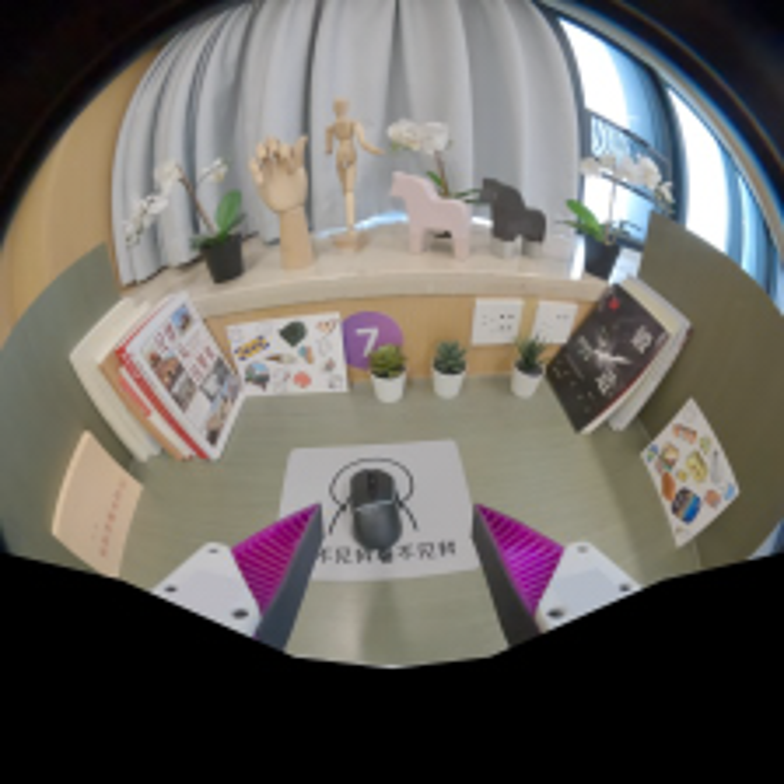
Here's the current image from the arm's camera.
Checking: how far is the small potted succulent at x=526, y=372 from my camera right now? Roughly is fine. 514 millimetres
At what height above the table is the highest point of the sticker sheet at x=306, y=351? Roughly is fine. 132 millimetres
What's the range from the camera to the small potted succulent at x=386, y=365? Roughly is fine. 490 millimetres
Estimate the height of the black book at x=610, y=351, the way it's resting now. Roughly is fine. 201 millimetres
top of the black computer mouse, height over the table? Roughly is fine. 42 millimetres
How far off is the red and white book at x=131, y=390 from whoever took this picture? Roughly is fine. 329 millimetres
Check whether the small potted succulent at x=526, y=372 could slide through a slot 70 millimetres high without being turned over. nope
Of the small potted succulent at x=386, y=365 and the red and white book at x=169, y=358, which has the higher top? the red and white book
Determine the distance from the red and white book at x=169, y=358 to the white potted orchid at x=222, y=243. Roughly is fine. 214 millimetres
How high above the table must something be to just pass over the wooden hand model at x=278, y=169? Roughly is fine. 424 millimetres
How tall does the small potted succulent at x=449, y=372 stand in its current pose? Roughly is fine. 88 millimetres
